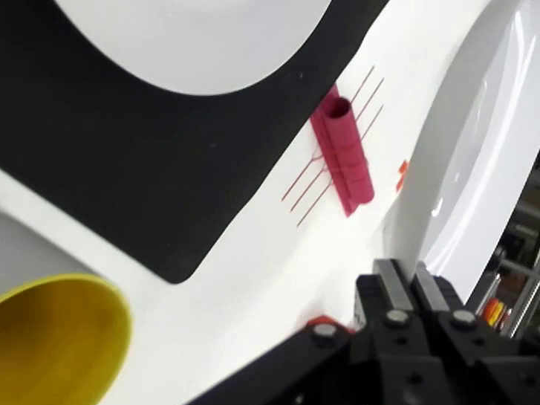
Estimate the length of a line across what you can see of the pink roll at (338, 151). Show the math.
True size: about 4.0 cm
Opposite edges: (321, 157), (362, 145)
Size in the image = sqrt((362 - 321)^2 + (157 - 145)^2) = 43 px
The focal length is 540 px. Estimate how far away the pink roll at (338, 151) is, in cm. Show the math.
Depth = focal length * true size / size in the image = 540 * 4.0 / 43 = 50.2 cm
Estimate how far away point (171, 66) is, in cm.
28.4
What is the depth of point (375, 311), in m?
0.146
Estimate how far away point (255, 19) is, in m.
0.326
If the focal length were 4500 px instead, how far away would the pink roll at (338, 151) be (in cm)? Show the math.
Depth = focal length * true size / size in the image = 4500 * 4.0 / 43 = 418.6 cm
